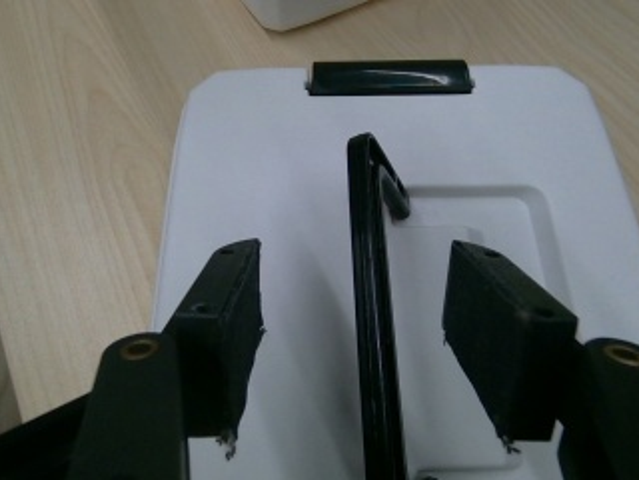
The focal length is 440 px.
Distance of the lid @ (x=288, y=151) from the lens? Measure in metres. 0.171 metres
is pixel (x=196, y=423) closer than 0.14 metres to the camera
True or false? true
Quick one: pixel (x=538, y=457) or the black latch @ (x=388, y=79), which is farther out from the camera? the black latch @ (x=388, y=79)
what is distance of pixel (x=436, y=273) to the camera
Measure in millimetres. 158 millimetres
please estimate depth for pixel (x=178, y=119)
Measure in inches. 8.3 inches
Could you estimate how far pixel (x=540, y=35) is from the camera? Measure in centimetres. 23.5 centimetres
